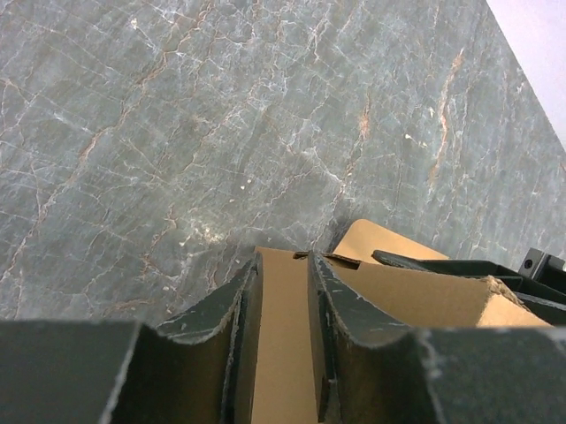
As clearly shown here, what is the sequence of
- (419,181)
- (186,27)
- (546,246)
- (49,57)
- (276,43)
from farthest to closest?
(546,246) > (419,181) > (276,43) > (186,27) > (49,57)

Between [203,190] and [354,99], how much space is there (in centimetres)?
16.4

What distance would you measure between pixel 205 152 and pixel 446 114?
0.27m

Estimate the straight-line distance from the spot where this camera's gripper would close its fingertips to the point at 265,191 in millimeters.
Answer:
129

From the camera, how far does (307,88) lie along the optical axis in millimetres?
293

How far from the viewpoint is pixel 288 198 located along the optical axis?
0.28 metres

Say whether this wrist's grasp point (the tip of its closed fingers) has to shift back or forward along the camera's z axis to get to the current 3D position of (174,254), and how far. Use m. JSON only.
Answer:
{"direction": "forward", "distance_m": 0.088}

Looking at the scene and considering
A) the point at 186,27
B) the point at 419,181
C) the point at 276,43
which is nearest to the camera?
the point at 186,27

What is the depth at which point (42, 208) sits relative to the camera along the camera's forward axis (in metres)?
0.20

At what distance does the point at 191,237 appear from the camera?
0.24 m

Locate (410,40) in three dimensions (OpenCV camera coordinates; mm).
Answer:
(126, -178, 355)

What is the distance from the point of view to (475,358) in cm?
3.2

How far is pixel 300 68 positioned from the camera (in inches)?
11.44

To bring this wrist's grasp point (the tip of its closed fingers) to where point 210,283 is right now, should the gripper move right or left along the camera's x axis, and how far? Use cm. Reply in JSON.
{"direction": "left", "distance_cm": 5.4}

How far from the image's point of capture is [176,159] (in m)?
0.24

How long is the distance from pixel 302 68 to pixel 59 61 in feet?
0.57

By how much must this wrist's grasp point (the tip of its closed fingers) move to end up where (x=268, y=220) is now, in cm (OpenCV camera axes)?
(-1.3, -1.4, 12.2)

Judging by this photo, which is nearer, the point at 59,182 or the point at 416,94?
the point at 59,182

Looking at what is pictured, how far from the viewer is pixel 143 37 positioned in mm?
233

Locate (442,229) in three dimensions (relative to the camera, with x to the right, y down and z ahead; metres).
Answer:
(0.163, 0.017, 0.366)

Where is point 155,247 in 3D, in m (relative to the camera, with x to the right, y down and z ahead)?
(-0.089, 0.023, 0.231)

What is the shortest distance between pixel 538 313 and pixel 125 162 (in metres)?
0.24

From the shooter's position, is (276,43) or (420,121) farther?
(420,121)

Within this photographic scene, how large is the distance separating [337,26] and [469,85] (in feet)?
0.62

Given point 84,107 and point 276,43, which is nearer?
point 84,107

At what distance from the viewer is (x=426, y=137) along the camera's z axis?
360 millimetres

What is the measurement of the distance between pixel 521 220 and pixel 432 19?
26.8cm
